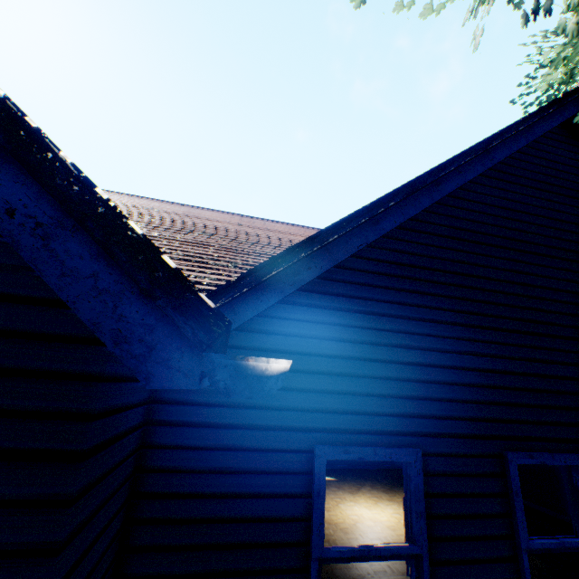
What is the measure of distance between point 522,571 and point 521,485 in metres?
9.30

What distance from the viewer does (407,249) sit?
345 cm

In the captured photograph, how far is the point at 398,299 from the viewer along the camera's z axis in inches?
126

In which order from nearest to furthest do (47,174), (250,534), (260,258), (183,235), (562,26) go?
(47,174)
(250,534)
(562,26)
(260,258)
(183,235)

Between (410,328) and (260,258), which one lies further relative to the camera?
(260,258)

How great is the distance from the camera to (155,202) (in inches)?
316

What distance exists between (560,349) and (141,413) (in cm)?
459

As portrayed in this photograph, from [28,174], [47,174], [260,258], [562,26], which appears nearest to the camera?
[47,174]

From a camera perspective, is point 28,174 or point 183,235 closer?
point 28,174

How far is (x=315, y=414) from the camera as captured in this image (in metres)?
2.64

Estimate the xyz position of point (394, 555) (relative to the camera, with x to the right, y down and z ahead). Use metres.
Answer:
(0.89, 2.26, 2.45)

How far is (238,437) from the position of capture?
245 centimetres

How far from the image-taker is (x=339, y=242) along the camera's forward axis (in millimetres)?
2777

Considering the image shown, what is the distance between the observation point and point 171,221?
19.9ft

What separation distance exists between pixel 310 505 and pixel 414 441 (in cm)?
113

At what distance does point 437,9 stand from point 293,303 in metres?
2.89

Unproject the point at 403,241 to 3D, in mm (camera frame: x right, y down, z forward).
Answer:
(1371, -580, 3469)

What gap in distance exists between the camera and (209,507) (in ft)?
7.43

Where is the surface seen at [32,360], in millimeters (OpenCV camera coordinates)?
(-1188, 328, 1336)

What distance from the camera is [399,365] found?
2.97 meters

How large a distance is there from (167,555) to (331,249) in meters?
2.73

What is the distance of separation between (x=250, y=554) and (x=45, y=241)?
258 centimetres

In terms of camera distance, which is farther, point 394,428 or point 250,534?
point 394,428
